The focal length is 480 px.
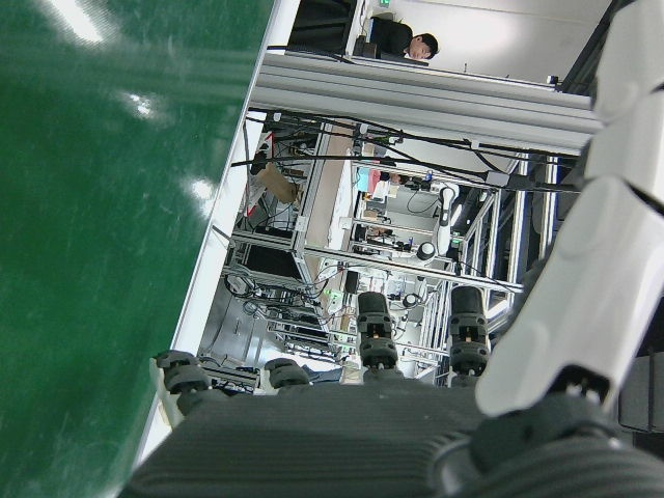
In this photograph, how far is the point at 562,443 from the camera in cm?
7.3

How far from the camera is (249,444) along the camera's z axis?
88mm

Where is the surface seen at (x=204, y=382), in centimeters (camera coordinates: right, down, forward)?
(-4.6, 4.6, 17.1)

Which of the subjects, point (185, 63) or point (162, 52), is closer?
point (162, 52)

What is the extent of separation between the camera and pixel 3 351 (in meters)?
0.17

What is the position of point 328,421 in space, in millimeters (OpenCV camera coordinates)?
(-1, 34, 96)

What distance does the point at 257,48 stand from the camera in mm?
403

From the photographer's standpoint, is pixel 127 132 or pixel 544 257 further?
pixel 127 132

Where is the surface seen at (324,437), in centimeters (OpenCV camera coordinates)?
(-0.2, 3.5, 9.0)

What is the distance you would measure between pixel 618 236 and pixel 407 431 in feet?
0.17

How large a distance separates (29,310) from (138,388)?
0.13 meters

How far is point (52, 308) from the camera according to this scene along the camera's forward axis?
19.1 centimetres

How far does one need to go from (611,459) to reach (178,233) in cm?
27.8

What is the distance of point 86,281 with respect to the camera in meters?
0.21

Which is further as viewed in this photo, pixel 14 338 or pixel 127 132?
pixel 127 132

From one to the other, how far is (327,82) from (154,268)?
36.6cm

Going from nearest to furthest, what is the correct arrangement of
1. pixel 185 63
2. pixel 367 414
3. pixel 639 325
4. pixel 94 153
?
pixel 639 325 < pixel 367 414 < pixel 94 153 < pixel 185 63

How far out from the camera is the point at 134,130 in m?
0.23

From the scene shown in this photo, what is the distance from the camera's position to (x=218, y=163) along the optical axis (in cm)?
36.0

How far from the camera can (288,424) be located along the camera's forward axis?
9.4 cm

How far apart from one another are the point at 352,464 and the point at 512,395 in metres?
0.03

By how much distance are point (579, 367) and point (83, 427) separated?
0.770ft

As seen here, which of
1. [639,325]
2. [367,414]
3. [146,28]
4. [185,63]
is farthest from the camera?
[185,63]
